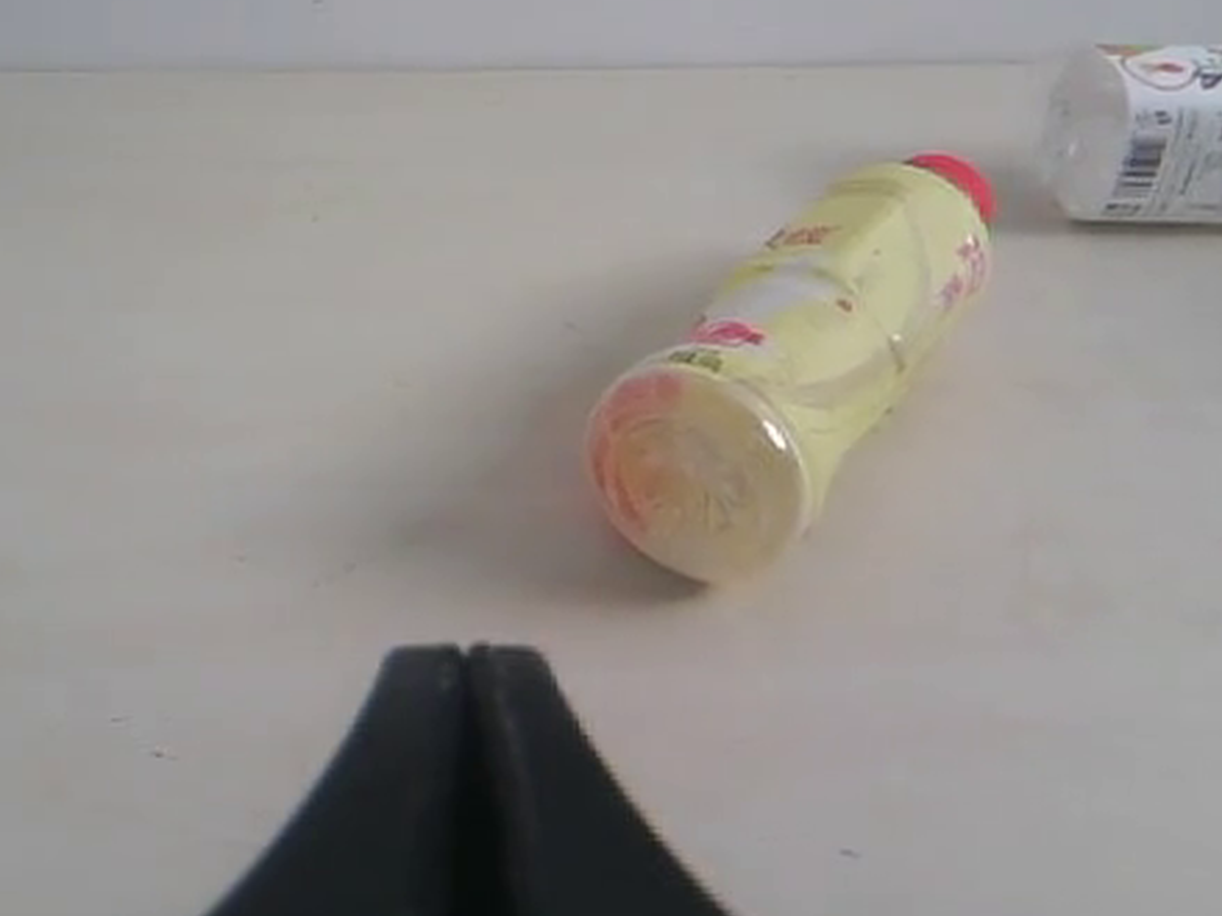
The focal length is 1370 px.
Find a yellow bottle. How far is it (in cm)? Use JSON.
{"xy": [719, 444], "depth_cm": 32.8}
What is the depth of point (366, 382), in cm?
45.0
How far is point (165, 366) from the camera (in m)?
0.46
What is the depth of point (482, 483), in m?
0.41
